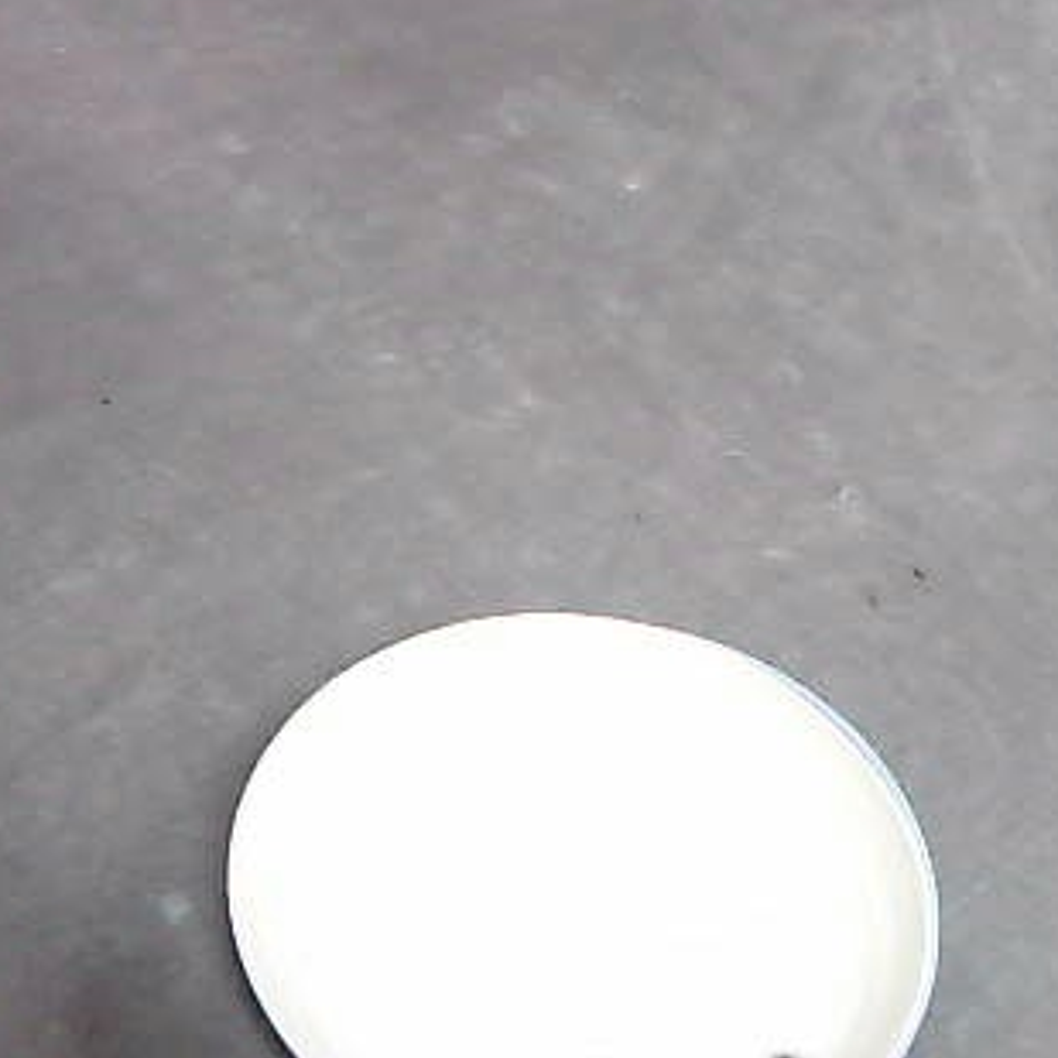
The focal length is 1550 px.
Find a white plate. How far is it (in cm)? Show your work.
Location: (549, 844)
Edges: (229, 855), (937, 956)
Size in the image = sqrt((937 - 229)^2 + (956 - 855)^2) = 715 px
True size ≈ 21.4 cm
Depth = focal length * true size / size in the image = 1550 * 21.4 / 715 = 46.4 cm
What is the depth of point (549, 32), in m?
0.779
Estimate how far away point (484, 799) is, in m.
0.492
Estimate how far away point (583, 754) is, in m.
0.505
